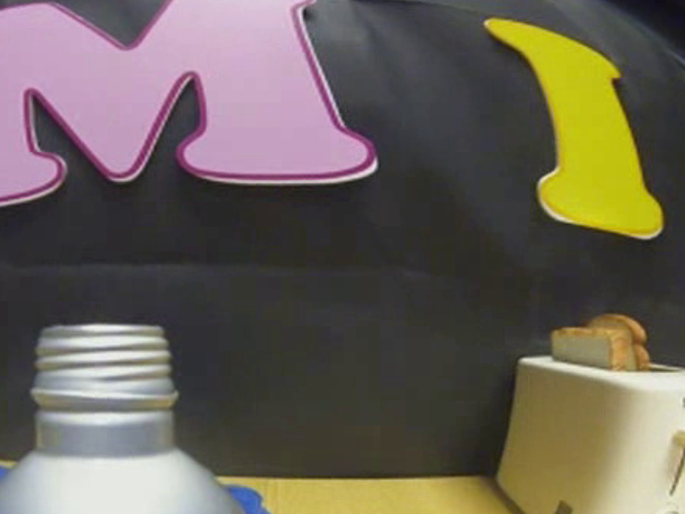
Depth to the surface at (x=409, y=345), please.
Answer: 44.3 centimeters
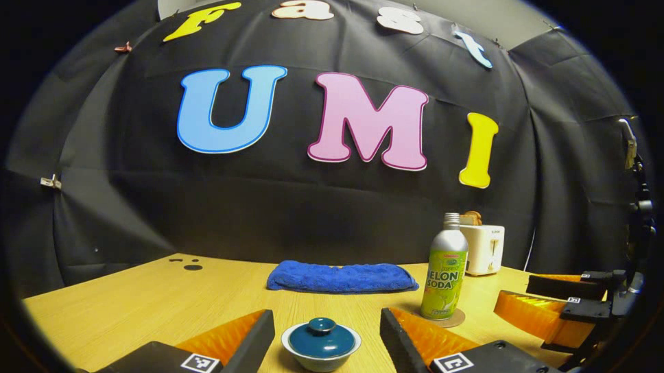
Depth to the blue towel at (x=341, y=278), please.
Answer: 44.9 centimeters
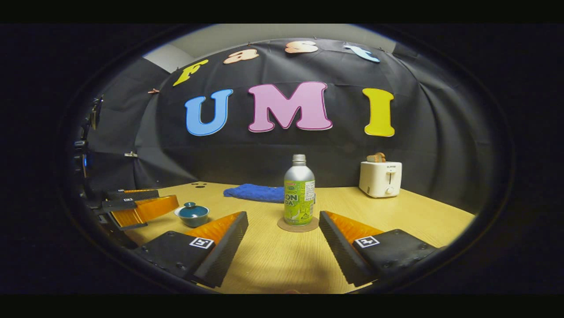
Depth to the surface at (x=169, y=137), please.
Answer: 66.2 centimeters
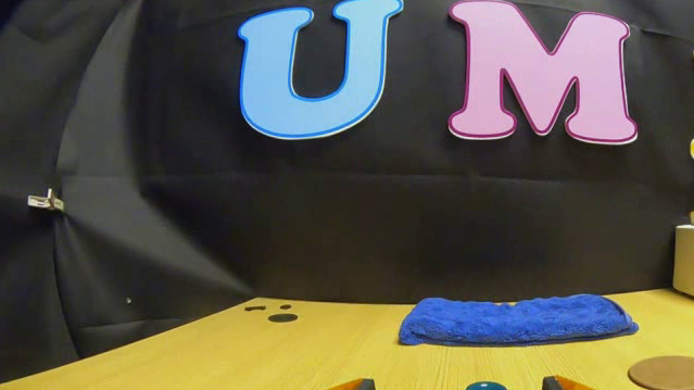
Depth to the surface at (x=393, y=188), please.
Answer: 60.2 centimeters
